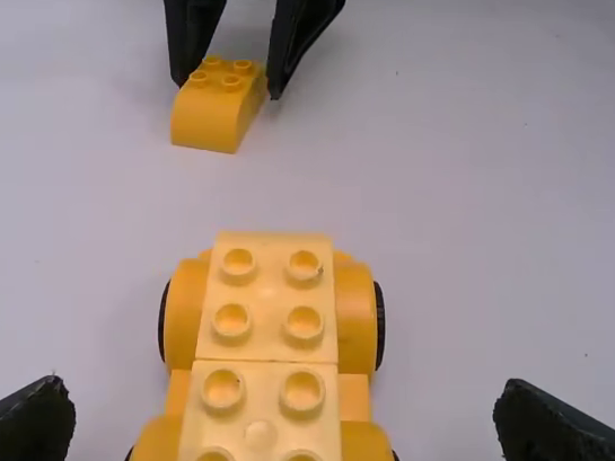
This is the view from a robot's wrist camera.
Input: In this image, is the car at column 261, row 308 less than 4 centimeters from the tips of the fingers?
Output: yes
